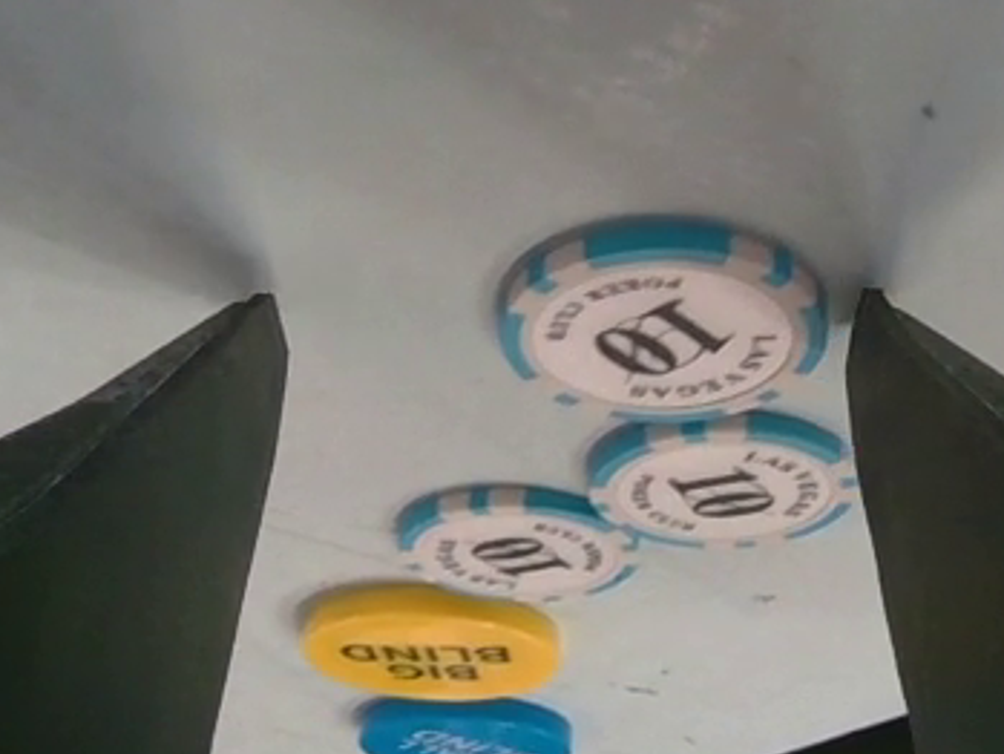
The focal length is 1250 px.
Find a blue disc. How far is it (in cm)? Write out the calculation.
Pixel: (432, 738)
Edge pixels: (361, 739), (571, 739)
Span in the image = 571 - 361 = 210 px
Physical span ≈ 4.9 cm
Distance from the camera = focal length * physical span / span in the image = 1250 * 4.9 / 210 = 29.2 cm
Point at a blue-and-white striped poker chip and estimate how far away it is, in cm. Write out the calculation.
Pixel: (660, 315)
Edge pixels: (499, 315), (827, 315)
Span in the image = 827 - 499 = 328 px
Physical span ≈ 3.9 cm
Distance from the camera = focal length * physical span / span in the image = 1250 * 3.9 / 328 = 14.9 cm
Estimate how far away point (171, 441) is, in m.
0.11
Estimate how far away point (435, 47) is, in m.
0.12
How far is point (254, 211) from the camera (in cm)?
13.9
